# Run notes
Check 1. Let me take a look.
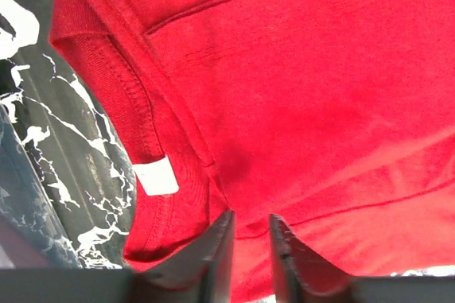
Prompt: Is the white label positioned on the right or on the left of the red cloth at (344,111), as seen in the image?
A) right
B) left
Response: B

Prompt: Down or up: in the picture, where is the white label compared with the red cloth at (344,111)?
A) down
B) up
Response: A

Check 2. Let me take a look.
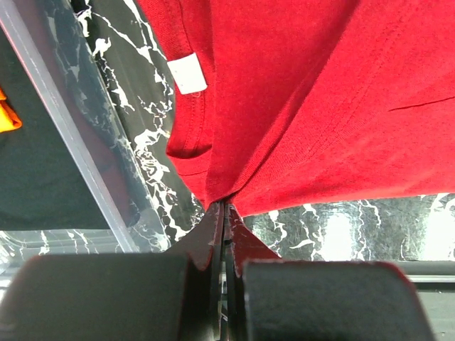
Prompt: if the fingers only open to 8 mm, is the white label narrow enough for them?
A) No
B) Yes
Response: A

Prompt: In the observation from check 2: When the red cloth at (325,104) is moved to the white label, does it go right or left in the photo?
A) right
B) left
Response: B

